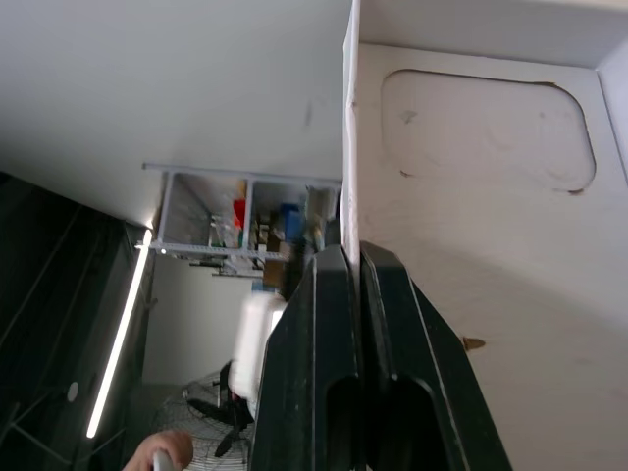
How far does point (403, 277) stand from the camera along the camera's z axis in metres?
0.07

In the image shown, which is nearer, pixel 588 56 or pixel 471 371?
pixel 471 371

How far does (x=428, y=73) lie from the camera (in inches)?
6.02

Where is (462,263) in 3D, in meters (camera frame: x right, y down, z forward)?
(0.049, 0.010, 0.124)

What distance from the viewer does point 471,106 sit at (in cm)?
14.9

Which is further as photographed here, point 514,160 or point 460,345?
point 514,160

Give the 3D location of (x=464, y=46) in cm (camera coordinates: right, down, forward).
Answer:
(6.2, -7.5, 15.3)

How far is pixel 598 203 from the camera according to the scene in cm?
14.2

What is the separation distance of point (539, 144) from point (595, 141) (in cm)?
2.5

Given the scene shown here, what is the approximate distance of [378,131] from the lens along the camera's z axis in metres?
0.14

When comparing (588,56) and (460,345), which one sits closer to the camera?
(460,345)

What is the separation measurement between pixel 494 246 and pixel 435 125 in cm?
5.0

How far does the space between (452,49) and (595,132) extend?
2.60 inches

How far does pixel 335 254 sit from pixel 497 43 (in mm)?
127

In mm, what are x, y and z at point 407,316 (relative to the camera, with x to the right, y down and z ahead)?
(17, 14, 67)

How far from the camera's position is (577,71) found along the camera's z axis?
6.36 inches

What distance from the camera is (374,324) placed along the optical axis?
0.219ft

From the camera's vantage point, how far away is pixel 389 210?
0.429 feet

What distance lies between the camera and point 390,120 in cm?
14.5

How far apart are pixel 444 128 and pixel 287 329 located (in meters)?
0.11

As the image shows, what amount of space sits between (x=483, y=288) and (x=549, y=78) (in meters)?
0.10
